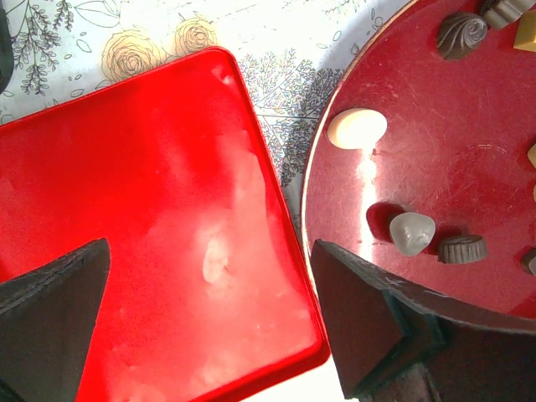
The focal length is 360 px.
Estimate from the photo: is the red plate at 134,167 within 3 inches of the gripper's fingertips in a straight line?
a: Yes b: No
b
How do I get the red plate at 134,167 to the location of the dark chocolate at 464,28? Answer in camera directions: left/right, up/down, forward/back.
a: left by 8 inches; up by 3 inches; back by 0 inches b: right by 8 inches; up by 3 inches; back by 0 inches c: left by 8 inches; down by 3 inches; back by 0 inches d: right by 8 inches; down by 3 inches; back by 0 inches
b
